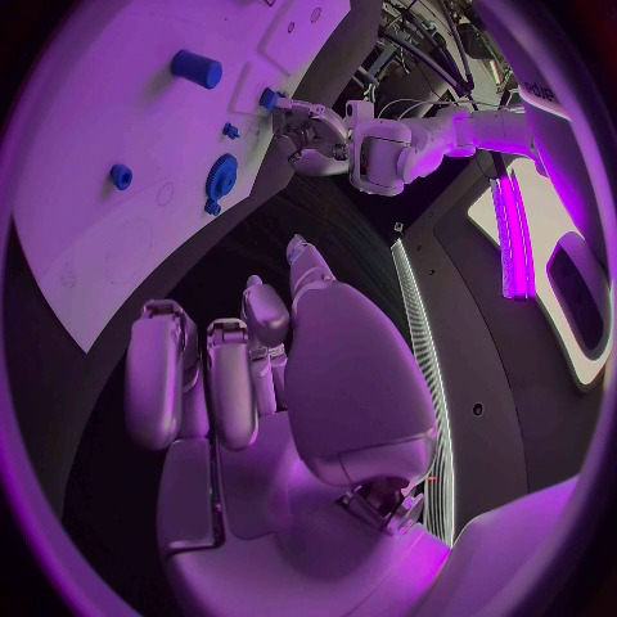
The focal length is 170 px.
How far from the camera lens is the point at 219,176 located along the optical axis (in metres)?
0.20

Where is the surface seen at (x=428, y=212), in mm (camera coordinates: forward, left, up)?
(2266, -2062, 1273)

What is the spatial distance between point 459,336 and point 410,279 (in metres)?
0.97

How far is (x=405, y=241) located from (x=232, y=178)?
2.90 meters

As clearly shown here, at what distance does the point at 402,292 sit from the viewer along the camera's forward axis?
77.62 inches

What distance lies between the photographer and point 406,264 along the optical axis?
7.086 feet

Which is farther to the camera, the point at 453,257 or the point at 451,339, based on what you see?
the point at 453,257

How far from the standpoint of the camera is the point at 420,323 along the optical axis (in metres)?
1.55

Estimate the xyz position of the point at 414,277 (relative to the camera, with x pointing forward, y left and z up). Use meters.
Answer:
(1.936, -1.408, 0.323)

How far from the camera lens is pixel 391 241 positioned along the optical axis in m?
2.52

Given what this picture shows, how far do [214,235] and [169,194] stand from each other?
205 mm

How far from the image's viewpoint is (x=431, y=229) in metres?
2.06

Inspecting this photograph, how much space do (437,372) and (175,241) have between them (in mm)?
1680

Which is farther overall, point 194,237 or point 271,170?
point 271,170

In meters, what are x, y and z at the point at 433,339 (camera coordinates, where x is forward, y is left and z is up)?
(1.333, -1.203, -0.234)

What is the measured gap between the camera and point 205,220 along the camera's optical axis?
25.0cm

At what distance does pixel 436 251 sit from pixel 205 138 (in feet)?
8.20

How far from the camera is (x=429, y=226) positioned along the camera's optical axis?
82.54 inches

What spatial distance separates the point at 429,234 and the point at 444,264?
63.5 cm

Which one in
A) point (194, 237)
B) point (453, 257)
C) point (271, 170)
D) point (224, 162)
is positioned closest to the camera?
point (224, 162)

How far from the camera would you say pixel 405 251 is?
2.31m

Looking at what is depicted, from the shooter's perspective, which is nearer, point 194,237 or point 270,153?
point 194,237

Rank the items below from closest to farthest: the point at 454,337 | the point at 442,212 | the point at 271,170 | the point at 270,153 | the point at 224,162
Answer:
the point at 224,162 → the point at 270,153 → the point at 271,170 → the point at 454,337 → the point at 442,212
